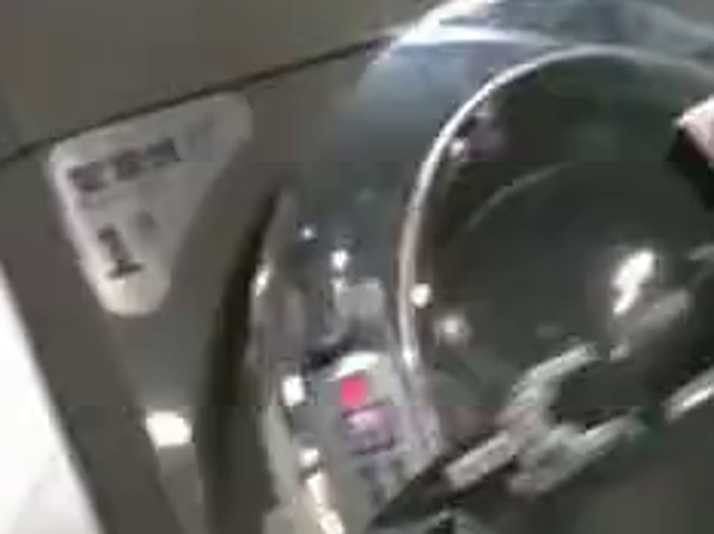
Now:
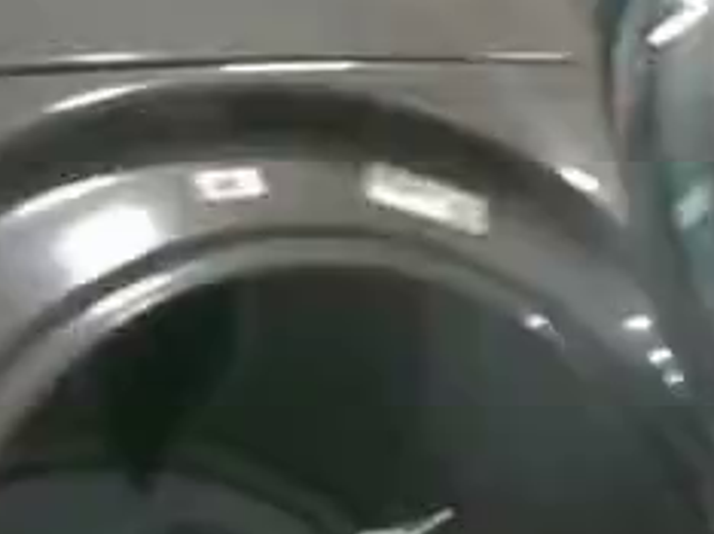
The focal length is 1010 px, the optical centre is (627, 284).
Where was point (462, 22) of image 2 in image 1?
out of view
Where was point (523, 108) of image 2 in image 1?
out of view
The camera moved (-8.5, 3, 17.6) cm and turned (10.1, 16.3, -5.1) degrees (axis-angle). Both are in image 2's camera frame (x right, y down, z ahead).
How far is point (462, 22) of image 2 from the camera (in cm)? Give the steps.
Match in image 1: out of view, so can't triangulate
Estimated depth ≈ 70.1 cm
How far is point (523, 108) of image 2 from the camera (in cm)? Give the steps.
Match in image 1: out of view, so can't triangulate
Estimated depth ≈ 70.1 cm
